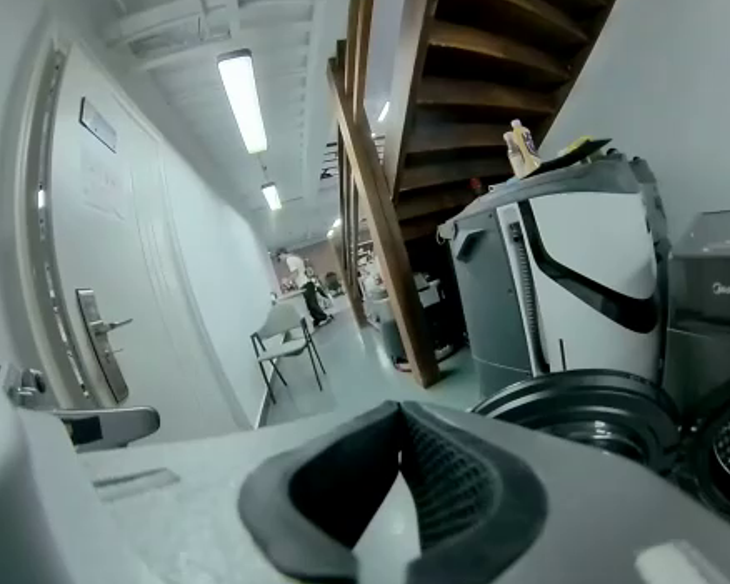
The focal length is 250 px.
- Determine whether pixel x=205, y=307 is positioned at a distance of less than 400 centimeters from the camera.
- yes
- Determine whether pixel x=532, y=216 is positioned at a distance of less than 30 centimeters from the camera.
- no
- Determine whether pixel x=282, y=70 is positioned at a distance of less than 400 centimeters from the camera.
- yes
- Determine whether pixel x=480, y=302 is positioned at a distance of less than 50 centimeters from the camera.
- no
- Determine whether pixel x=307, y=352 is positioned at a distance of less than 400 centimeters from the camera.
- yes
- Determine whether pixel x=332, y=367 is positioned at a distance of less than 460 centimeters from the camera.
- yes
